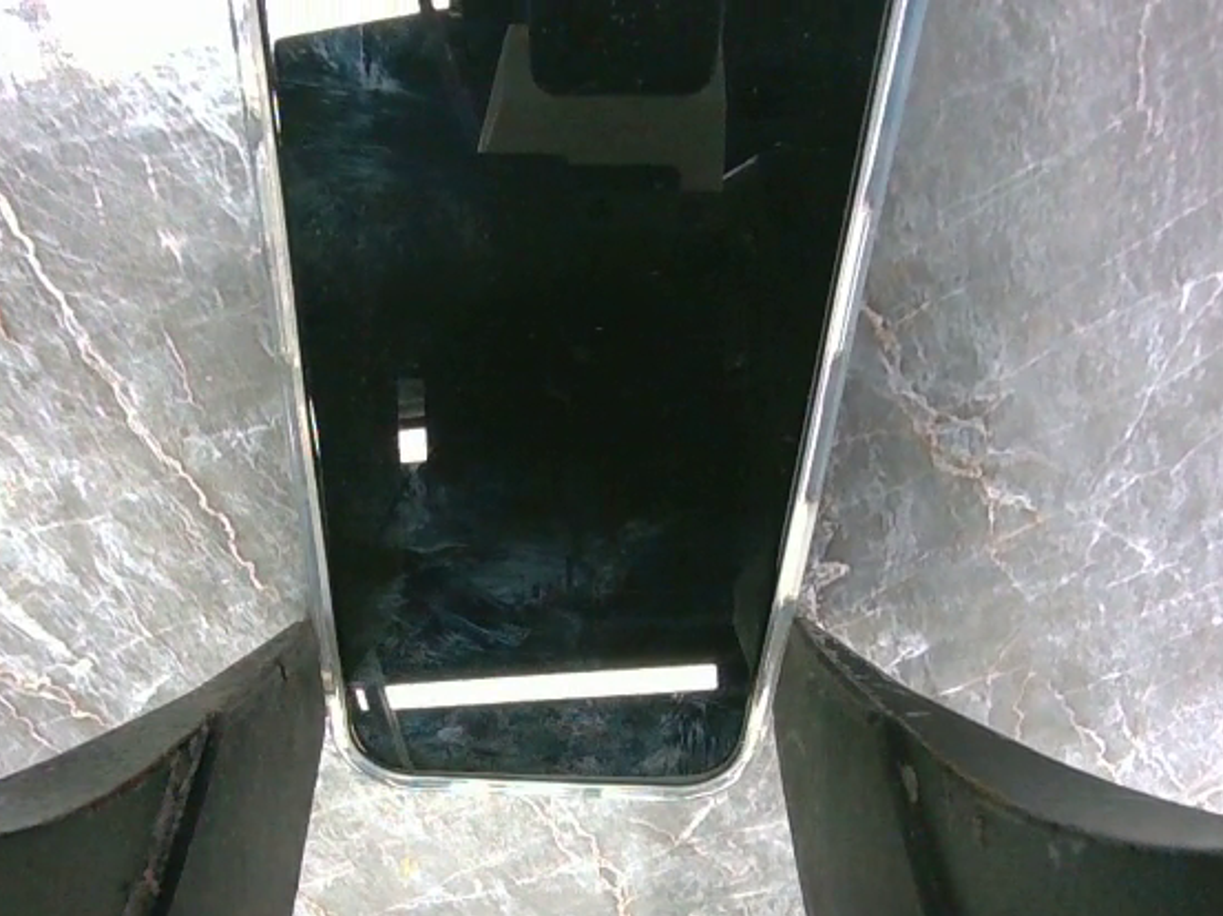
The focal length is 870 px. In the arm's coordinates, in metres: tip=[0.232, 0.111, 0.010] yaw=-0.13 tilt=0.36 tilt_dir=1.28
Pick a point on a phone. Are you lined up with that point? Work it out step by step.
Phone: at (578, 220)
Where the gripper would land: (553, 642)
Offset right in the image ≈ 0.004 m
Offset up in the image ≈ 0.070 m
Image right, in the arm's axes = (cos(yaw), sin(yaw)) = (cos(-0.13), sin(-0.13)) = (0.992, -0.130)
Image up, in the arm's axes = (-sin(yaw), cos(yaw)) = (0.130, 0.992)
Move = offset right · image right + offset up · image up = 0.004 · (0.992, -0.130) + 0.070 · (0.130, 0.992) = (0.013, 0.069) m
Goal = tip + move = (0.232, 0.111) + (0.013, 0.069) = (0.245, 0.180) m
Length of the move = √(0.013² + 0.069²) = 0.070 m
Lined up (within 0.02 m)? 0.070 ≥ 0.02, so no
